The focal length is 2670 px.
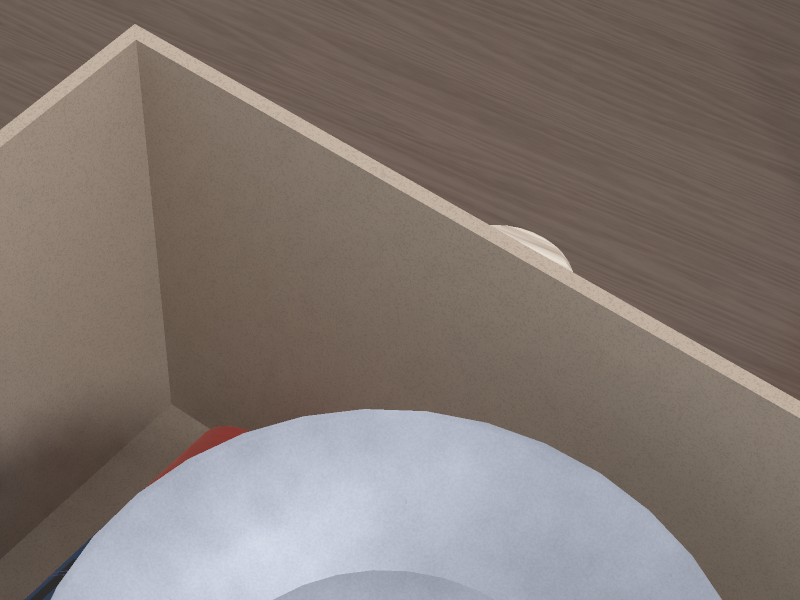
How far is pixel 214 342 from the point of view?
1.118 meters

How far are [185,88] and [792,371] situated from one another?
4.816ft

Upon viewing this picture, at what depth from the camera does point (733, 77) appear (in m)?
2.663

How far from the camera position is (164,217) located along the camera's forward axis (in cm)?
108.2

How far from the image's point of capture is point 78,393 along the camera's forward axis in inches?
43.57

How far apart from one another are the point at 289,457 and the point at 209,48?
1.800 m

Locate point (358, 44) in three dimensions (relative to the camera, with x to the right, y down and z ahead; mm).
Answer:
(-42, -257, 2694)

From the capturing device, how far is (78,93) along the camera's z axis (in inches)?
39.39

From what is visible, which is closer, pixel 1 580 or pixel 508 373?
pixel 508 373

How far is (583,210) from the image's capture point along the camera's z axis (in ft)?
8.336

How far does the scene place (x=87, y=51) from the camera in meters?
2.687

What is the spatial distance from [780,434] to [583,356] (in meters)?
0.083

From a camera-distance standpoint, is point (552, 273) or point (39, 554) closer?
point (552, 273)

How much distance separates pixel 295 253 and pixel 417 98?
5.314ft

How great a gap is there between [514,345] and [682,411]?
7.4 centimetres

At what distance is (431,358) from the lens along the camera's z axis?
1016 millimetres

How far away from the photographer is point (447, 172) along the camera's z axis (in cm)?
257.4

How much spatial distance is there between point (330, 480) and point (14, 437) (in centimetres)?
20.6

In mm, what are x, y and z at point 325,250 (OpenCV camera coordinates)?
(-28, -19, 1019)

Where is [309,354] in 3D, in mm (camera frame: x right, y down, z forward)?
(-36, 22, 1073)

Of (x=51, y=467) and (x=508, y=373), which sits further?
(x=51, y=467)
